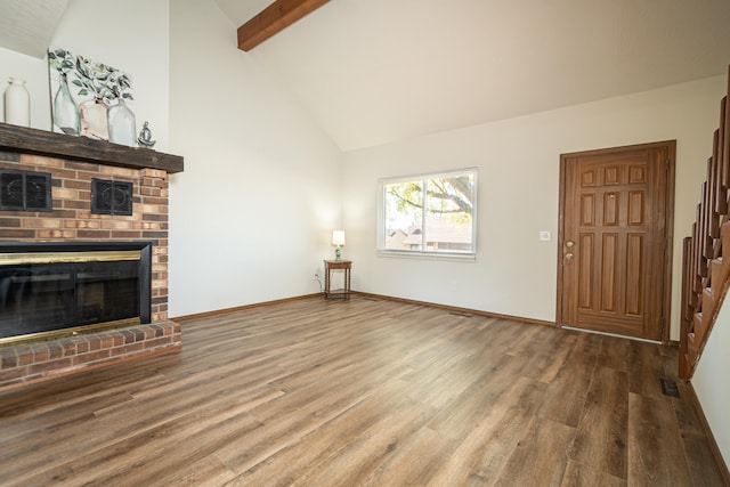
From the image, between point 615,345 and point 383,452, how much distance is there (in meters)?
3.04

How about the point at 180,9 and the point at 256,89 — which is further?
the point at 256,89

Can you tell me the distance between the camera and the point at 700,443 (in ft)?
5.86

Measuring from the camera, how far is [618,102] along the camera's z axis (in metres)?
3.63

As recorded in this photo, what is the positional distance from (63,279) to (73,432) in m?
1.48

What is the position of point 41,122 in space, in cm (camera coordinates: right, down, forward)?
(-256, -96, 263)

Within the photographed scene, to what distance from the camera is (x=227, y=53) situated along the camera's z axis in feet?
14.5

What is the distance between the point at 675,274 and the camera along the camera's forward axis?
3.38 meters

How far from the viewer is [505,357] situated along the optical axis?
302cm

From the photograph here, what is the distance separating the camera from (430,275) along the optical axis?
16.9 feet

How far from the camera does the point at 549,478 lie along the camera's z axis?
1513 mm

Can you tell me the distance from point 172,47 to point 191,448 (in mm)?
4228

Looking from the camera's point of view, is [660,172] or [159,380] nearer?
[159,380]

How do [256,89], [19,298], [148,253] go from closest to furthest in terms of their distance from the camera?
[19,298]
[148,253]
[256,89]

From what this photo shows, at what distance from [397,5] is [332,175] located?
9.78ft

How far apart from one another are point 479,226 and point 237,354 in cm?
343

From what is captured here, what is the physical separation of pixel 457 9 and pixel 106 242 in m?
3.95

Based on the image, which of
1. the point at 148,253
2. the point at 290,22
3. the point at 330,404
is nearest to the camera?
the point at 330,404

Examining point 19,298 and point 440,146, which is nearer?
point 19,298

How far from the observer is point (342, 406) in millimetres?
2109

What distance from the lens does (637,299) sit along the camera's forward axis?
3582mm

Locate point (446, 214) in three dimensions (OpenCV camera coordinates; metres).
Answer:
(1.24, -0.43, 5.06)

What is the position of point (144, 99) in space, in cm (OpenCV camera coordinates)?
(-210, -137, 316)
